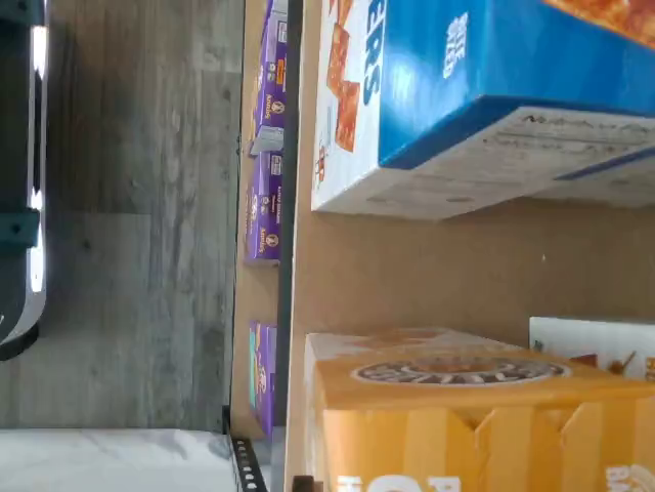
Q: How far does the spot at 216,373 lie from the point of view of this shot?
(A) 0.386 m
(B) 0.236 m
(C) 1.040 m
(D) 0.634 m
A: C
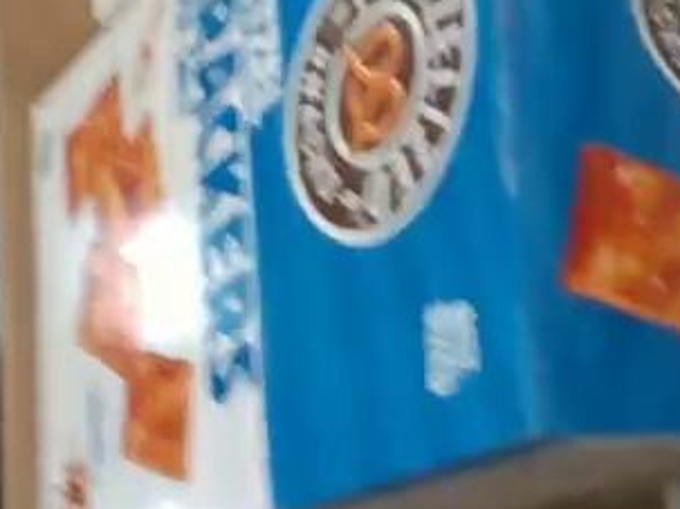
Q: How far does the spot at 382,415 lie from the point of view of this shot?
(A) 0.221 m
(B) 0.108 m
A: A
